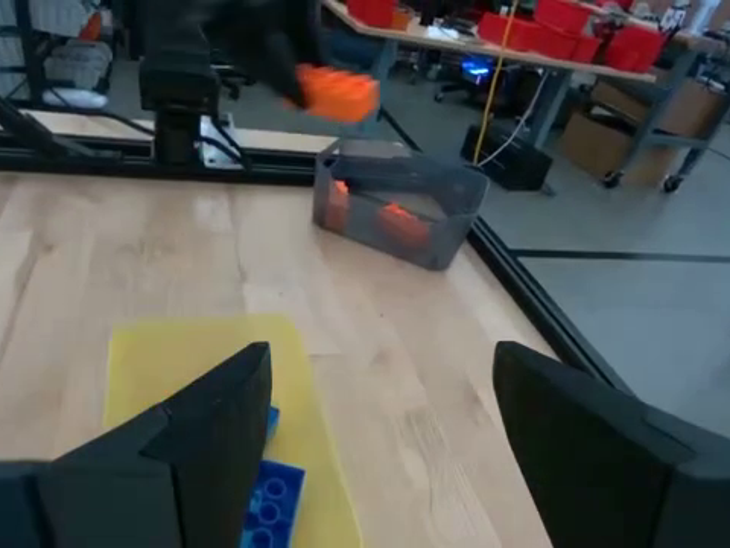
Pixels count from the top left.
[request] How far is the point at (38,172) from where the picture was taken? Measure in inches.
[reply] 21.4 inches.
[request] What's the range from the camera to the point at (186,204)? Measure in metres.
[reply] 0.563 metres.
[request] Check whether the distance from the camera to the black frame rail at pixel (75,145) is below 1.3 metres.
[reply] Yes.
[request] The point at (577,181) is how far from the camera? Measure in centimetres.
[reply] 331.3 centimetres.
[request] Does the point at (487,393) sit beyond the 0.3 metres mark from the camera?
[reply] Yes.
